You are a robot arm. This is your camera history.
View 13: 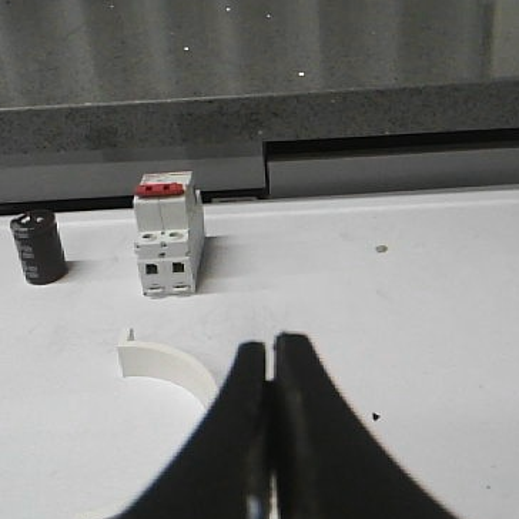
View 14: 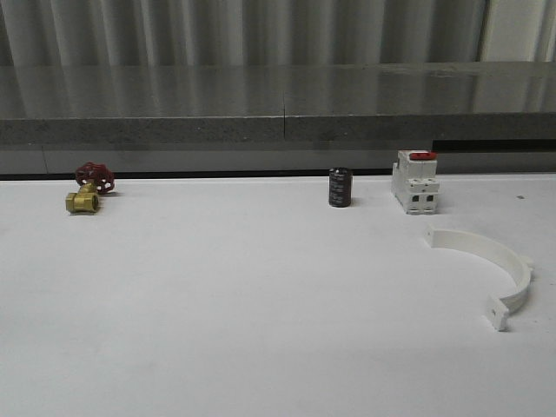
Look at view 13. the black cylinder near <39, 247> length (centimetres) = 5.3
